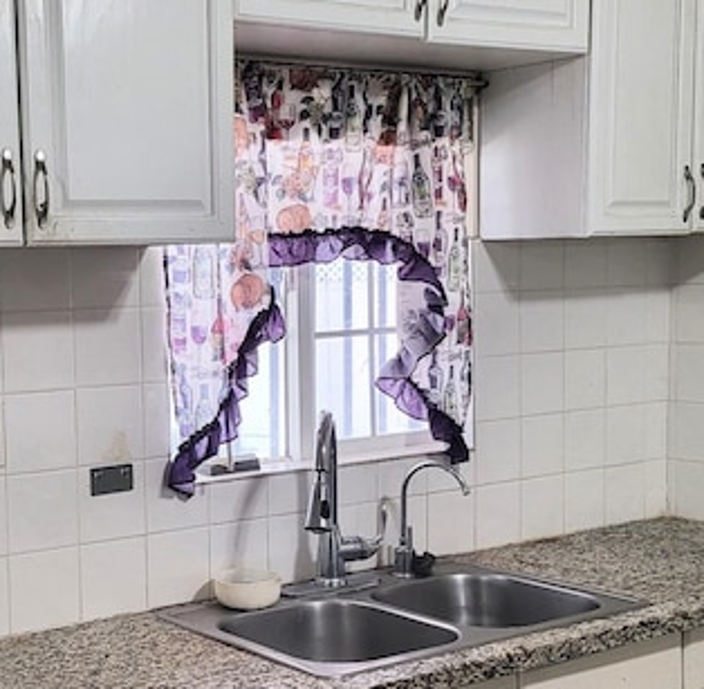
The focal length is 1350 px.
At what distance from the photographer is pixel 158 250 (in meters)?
2.54

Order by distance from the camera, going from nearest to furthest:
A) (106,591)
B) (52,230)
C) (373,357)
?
(52,230), (106,591), (373,357)

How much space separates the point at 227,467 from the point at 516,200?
885 millimetres

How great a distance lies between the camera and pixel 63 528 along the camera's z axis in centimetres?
244

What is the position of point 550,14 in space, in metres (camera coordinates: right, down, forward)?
(0.39, -0.65, 2.74)

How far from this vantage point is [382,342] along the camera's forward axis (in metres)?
2.99

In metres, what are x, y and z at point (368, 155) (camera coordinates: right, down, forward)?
(0.03, -0.39, 2.84)

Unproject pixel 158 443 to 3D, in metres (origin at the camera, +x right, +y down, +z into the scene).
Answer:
(-0.37, 0.19, 2.57)

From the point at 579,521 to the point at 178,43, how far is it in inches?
65.2

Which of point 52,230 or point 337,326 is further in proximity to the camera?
point 337,326

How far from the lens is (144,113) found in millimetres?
2175

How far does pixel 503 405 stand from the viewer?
3.13m

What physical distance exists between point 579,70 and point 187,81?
969 mm

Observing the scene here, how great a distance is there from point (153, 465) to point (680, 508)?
5.01ft

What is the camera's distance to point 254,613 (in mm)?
2559

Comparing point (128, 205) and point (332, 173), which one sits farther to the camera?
point (332, 173)

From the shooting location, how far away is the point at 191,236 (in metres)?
2.26

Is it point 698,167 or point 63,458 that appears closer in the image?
point 63,458

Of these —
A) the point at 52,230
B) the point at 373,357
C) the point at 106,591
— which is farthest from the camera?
the point at 373,357

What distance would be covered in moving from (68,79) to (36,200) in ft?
0.64

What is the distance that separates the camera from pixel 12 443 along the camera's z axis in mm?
2377

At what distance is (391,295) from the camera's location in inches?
118

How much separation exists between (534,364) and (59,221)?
1430 millimetres
